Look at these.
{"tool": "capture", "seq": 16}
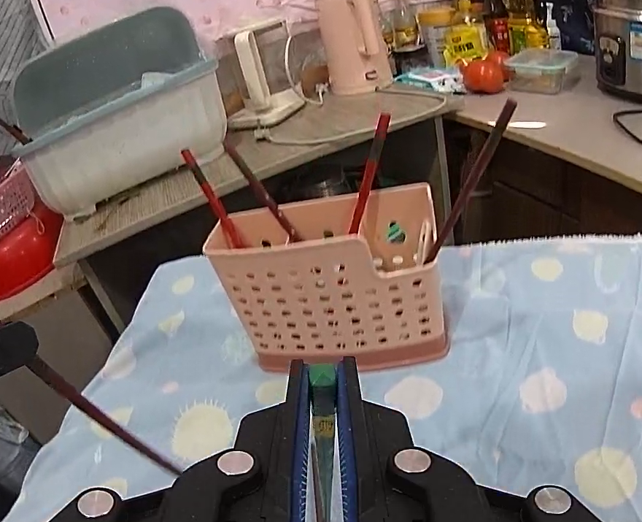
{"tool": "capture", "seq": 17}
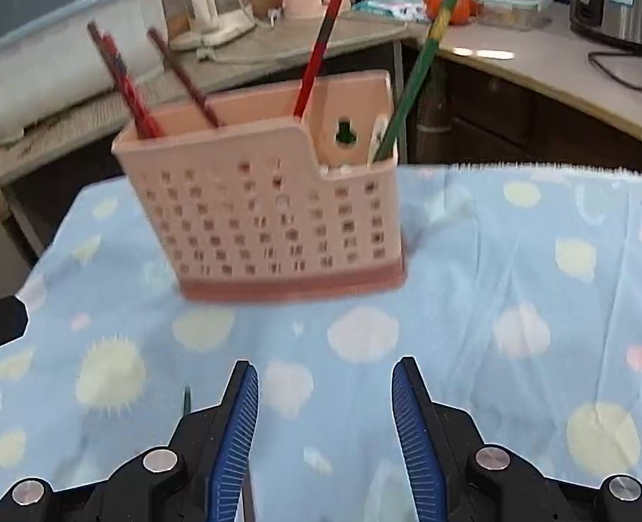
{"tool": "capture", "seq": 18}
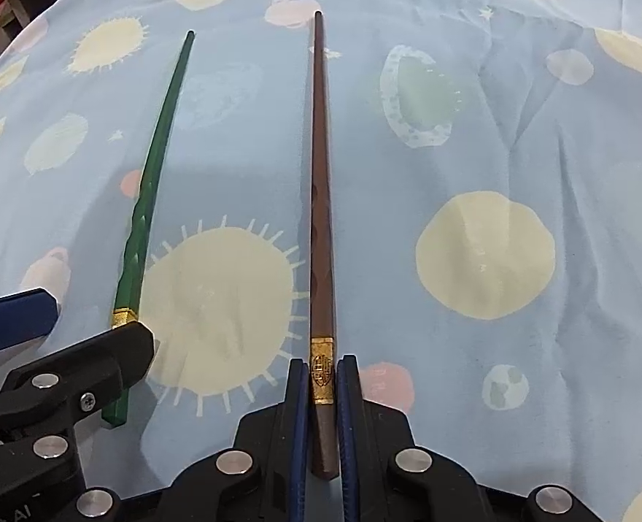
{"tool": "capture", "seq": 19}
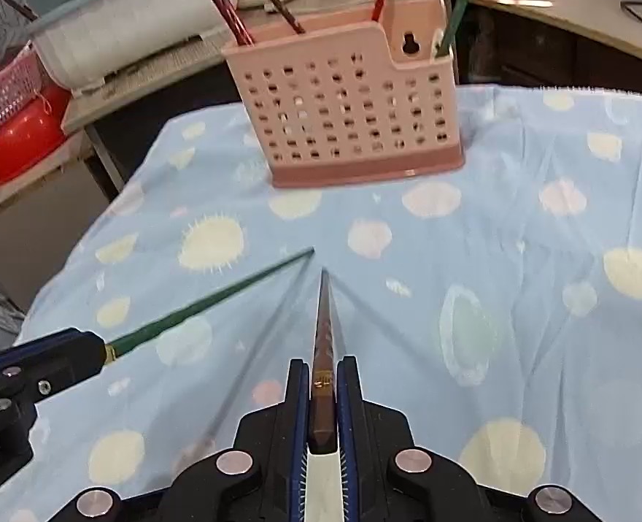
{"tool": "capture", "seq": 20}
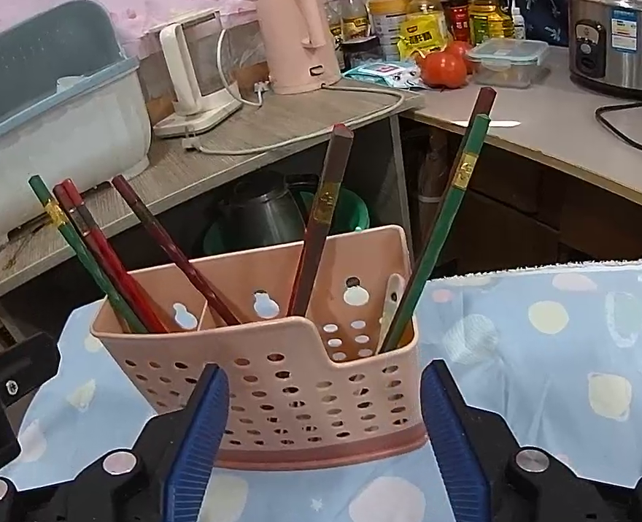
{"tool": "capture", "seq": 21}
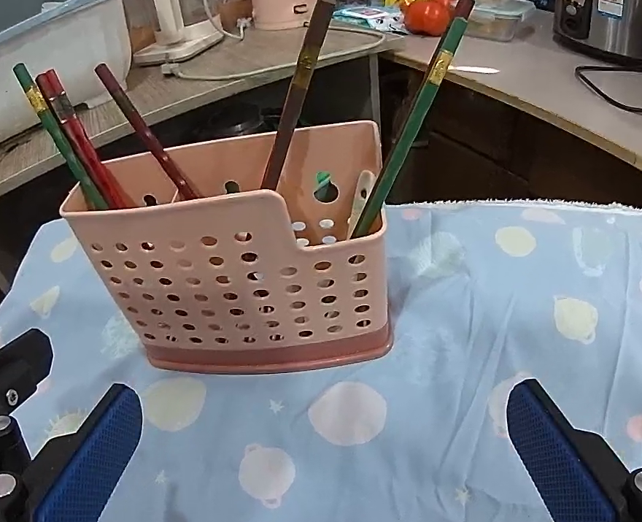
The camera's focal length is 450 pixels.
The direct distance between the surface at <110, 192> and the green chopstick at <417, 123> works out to 19.7 centimetres.
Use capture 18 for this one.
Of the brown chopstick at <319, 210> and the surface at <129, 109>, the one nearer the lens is the brown chopstick at <319, 210>.
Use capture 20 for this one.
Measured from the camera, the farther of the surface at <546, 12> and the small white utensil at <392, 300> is the surface at <546, 12>.
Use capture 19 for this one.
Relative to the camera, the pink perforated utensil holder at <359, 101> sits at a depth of 35.6 centimetres.
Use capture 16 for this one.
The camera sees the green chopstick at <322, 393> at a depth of 12.0 centimetres.
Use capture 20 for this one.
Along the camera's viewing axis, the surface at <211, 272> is 28.0 centimetres out.
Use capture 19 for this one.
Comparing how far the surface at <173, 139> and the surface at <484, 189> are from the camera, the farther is the surface at <173, 139>.
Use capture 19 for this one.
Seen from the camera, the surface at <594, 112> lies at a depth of 38.0 centimetres.
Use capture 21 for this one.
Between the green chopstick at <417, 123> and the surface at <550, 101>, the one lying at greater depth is the surface at <550, 101>.
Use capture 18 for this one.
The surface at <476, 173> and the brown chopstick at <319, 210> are 6.0 centimetres apart.
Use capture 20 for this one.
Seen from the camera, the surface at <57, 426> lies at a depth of 35.5 centimetres.
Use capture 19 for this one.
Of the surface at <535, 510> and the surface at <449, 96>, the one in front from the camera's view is the surface at <535, 510>.
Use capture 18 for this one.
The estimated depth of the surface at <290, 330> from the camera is 13.9 centimetres.
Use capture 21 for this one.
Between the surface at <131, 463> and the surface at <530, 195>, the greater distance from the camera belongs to the surface at <530, 195>.
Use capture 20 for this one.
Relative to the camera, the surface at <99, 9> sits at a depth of 61.5 centimetres.
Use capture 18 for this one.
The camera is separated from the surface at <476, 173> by 15.9 centimetres.
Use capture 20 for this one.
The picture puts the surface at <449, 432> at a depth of 9.0 centimetres.
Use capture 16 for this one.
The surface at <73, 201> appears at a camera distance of 73.7 centimetres.
